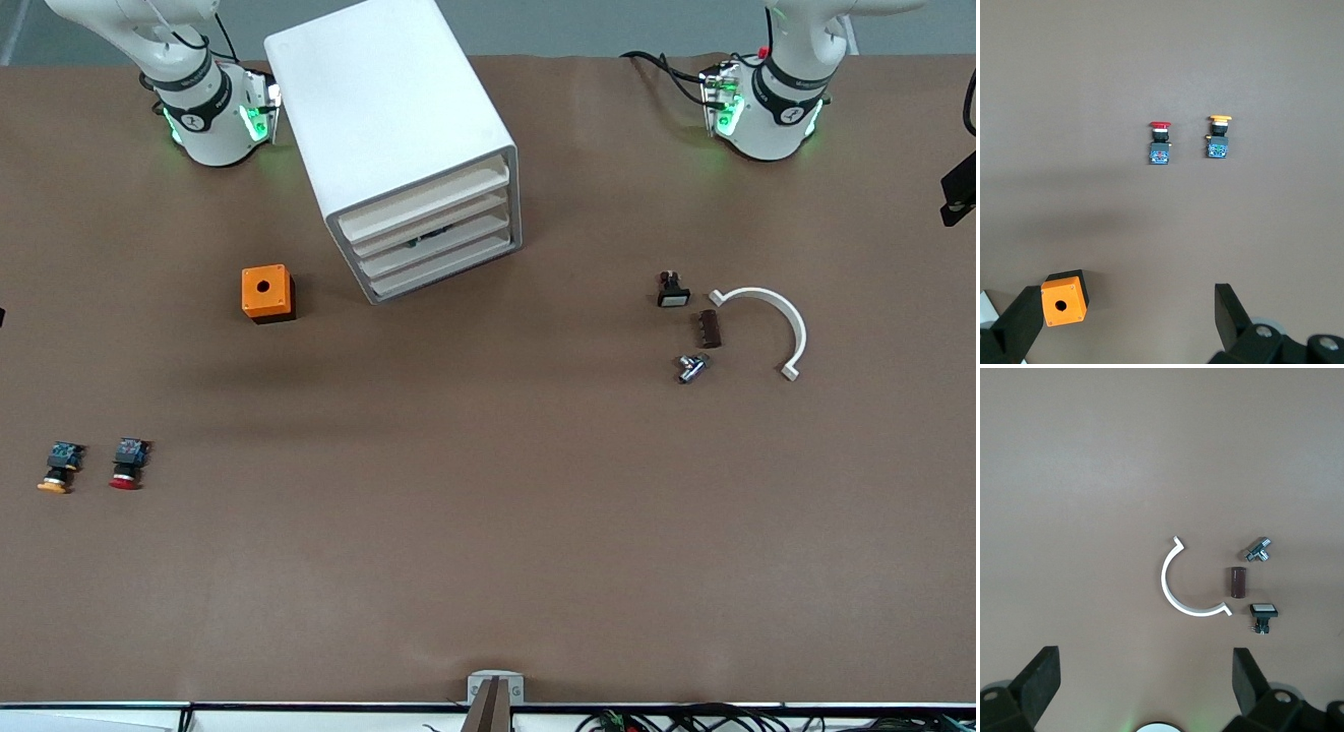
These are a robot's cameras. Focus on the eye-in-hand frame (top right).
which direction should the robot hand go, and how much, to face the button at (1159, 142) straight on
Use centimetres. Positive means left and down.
(-3.6, -8.9)
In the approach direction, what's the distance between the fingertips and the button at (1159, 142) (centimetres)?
38.7
